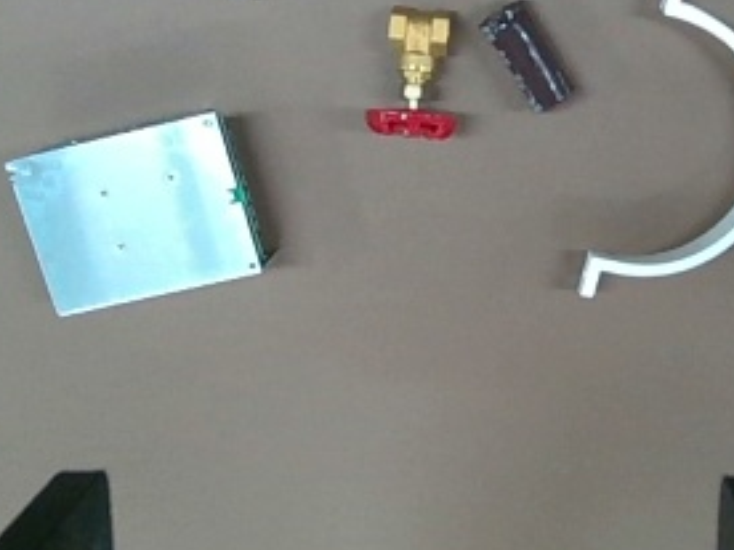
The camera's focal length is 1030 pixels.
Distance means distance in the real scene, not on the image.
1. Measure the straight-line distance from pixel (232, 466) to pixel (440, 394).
Approximately 0.146 m.
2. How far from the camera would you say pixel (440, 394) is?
The camera is 0.668 m from pixel (440, 394).
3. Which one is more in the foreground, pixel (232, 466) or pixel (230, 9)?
I'd say pixel (230, 9).
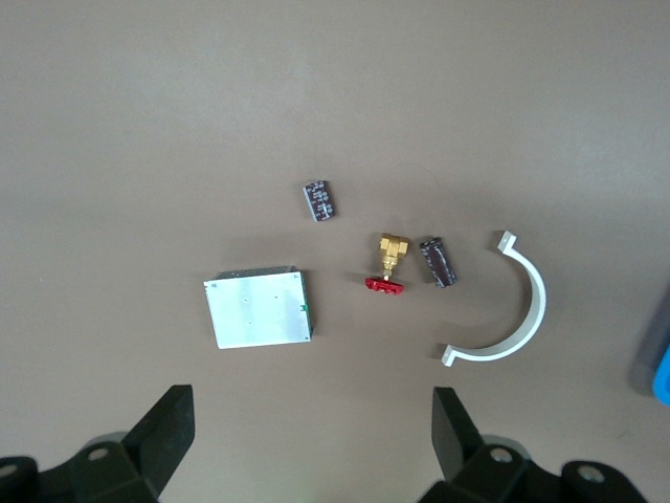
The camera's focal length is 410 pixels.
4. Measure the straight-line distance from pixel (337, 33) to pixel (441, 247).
Approximately 0.290 m.
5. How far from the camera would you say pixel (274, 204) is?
The camera is 0.538 m from pixel (274, 204).
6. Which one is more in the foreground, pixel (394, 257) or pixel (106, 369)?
I'd say pixel (394, 257).
